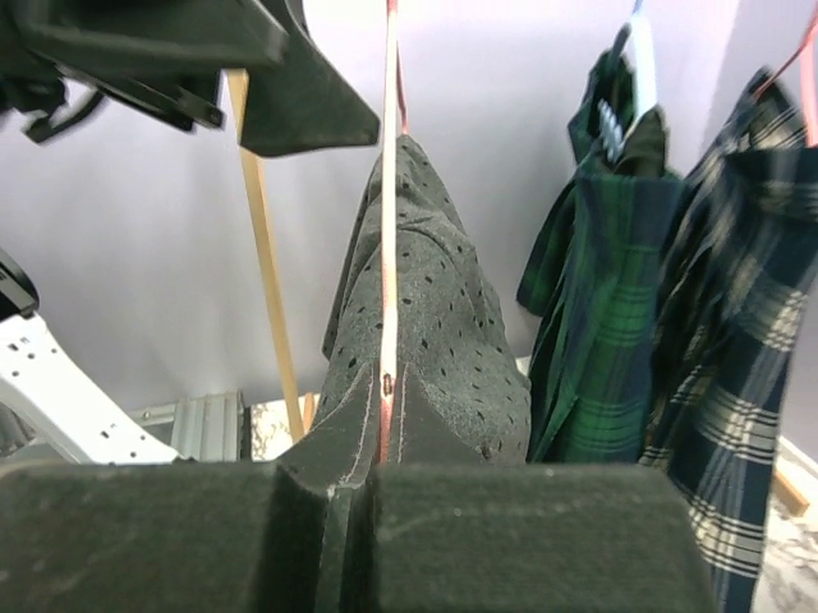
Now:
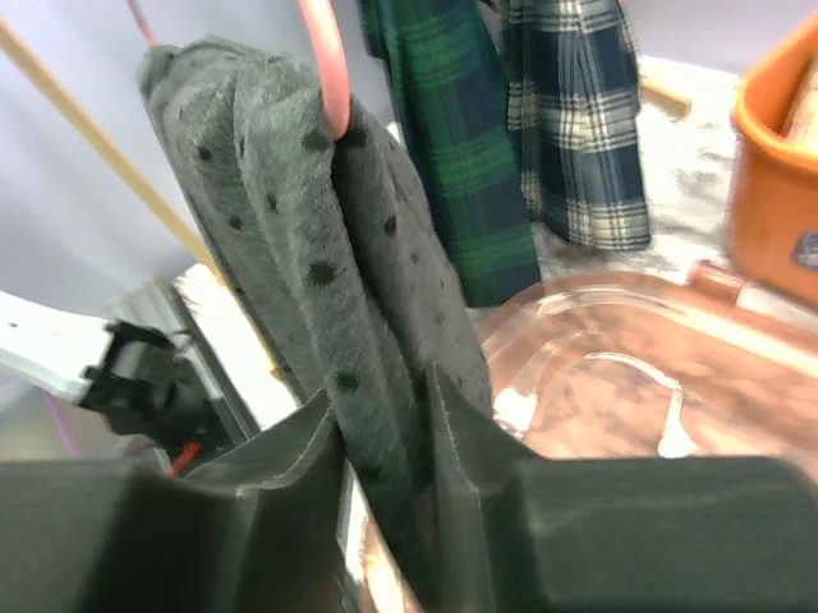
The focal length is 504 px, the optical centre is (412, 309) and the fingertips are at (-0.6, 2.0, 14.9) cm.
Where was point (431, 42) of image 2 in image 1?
[603, 419]
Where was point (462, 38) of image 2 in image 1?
[629, 423]
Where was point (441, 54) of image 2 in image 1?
[606, 431]
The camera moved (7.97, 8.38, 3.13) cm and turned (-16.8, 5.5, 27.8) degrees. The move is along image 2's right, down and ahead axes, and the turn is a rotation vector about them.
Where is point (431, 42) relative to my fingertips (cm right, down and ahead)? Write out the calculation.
Same point in image 1: (603, 419)
Lens distortion: small
Corrected for the turn = (603, 419) rotated by (16.8, -5.5, -27.8) degrees = (545, 187)
Shift in y = 187 − 42 = 145 px
Pixels from centre = 187 − 309 = -122 px
Depth = (focal length × move down − pixels from centre × move ahead) / shift = (504 × 8.38 − (-122) × 3.13) / 145 = (4223.52 − (-381.86)) / 145 = 4605.38 / 145 = 31.8 cm
Right of the camera ≈ 1.2 cm
Down from the camera ≈ -17.1 cm
Offset = (right, down, depth) − fingertips = (1.2, -17.1, 31.8) − (-0.6, 2.0, 14.9) = (1.8, -19.1, 16.9) cm
Is that point where the fingertips would close? no
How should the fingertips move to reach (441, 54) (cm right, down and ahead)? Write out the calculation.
Same point in image 1: (606, 431)
Lens distortion: small
Corrected for the turn = (606, 431) rotated by (16.8, -5.5, -27.8) degrees = (552, 196)
Shift in y = 196 − 54 = 142 px
Pixels from centre = 196 − 309 = -113 px
Depth = (focal length × move down − pixels from centre × move ahead) / shift = (504 × 8.38 − (-113) × 3.13) / 142 = (4223.52 − (-353.69)) / 142 = 4577.21 / 142 = 32.2 cm
Right of the camera ≈ 1.9 cm
Down from the camera ≈ -16.5 cm
Offset = (right, down, depth) − fingertips = (1.9, -16.5, 32.2) − (-0.6, 2.0, 14.9) = (2.5, -18.5, 17.3) cm
Is that point where the fingertips would close? no
